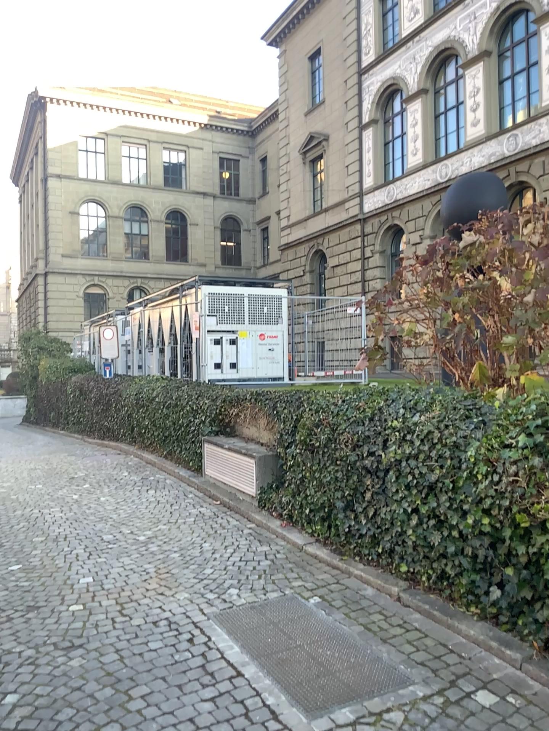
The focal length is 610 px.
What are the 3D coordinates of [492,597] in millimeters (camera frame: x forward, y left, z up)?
(3523, -1269, -1392)

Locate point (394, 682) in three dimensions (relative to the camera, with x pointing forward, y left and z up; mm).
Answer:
(3037, -607, -1629)

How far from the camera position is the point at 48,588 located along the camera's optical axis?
14.3 feet

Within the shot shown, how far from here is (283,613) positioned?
384 cm

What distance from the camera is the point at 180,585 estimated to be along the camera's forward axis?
172 inches

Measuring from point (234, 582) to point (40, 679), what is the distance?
5.11 ft

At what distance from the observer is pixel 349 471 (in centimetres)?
493

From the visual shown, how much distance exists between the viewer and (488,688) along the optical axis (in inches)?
117

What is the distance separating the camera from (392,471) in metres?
4.45

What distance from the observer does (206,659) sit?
333 cm

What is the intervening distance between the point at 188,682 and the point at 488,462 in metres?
2.05

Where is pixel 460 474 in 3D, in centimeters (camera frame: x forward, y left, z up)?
(376, -116, -72)

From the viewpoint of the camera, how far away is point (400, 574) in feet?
14.0

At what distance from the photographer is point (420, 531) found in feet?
13.4
